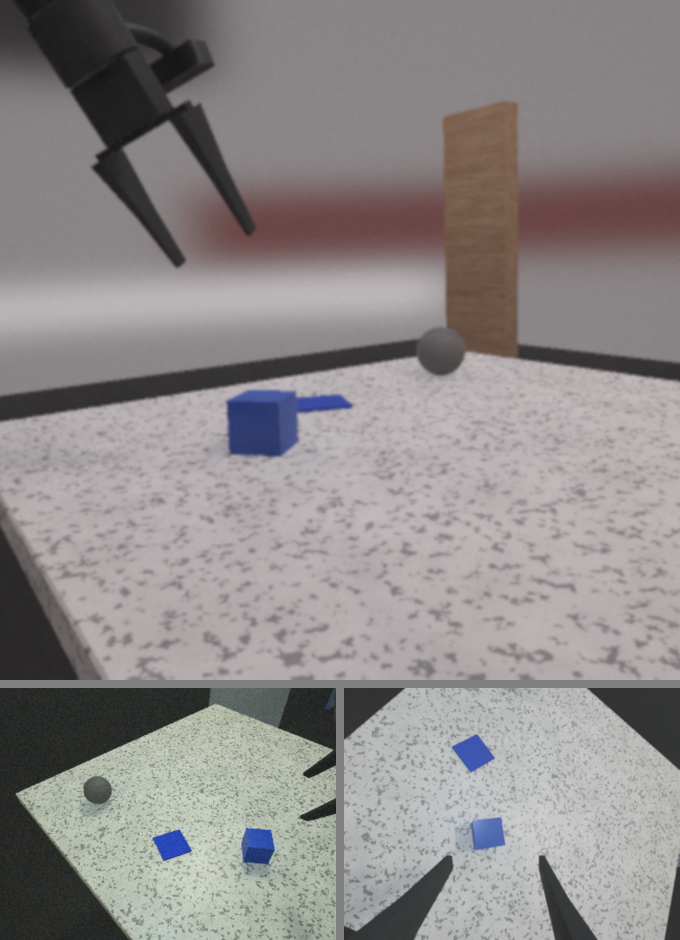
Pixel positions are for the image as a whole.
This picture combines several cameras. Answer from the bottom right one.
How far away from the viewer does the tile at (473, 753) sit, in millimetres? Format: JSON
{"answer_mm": 348}
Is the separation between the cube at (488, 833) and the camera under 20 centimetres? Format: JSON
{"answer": false}
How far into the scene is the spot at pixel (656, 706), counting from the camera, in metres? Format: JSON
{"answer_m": 1.949}
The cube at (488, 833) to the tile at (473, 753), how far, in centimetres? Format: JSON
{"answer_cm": 18.1}
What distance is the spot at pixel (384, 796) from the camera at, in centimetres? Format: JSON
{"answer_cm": 28.7}
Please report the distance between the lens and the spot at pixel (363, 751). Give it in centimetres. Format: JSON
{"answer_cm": 29.0}
